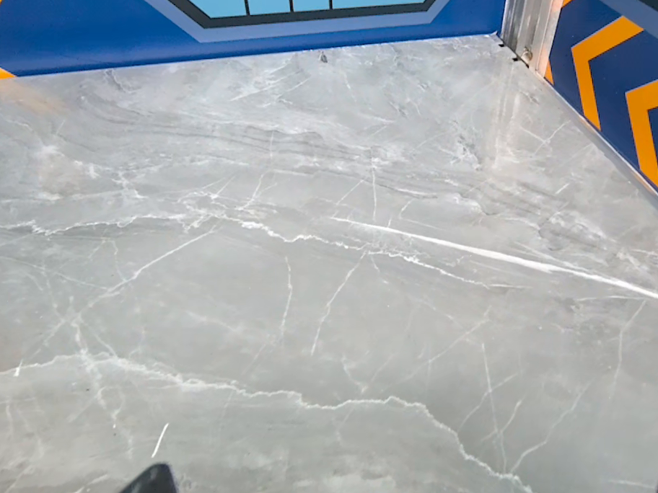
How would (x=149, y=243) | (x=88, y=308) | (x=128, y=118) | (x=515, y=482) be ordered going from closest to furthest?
1. (x=515, y=482)
2. (x=88, y=308)
3. (x=149, y=243)
4. (x=128, y=118)

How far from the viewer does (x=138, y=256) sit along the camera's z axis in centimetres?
26.8

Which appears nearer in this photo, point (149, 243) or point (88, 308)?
point (88, 308)

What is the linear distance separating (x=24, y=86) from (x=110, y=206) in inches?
6.28

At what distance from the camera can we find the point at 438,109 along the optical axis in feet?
1.143

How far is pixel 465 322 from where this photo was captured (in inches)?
8.84

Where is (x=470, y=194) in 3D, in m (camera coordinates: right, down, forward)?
(0.086, -0.030, 0.283)

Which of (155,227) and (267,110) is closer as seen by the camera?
(155,227)

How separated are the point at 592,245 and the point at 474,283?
0.247 feet

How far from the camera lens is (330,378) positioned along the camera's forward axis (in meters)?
0.213

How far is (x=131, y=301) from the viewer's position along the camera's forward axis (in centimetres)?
24.9

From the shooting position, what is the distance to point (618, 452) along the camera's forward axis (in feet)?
0.587

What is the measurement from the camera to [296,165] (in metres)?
0.311

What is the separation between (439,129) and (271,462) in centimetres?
22.8

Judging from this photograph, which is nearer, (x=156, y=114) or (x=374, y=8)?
(x=156, y=114)

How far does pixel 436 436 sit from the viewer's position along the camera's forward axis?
0.628 feet

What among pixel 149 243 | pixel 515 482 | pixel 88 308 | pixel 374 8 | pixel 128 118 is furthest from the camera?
pixel 374 8

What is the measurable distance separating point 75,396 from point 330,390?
0.329 ft

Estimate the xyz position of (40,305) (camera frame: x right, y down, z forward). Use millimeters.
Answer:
(-127, 24, 251)

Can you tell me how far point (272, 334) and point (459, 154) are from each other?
16.5 cm

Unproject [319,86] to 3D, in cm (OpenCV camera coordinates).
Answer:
(-0.5, -11.7, 37.5)

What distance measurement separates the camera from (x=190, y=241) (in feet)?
0.896

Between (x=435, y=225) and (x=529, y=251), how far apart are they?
0.176ft
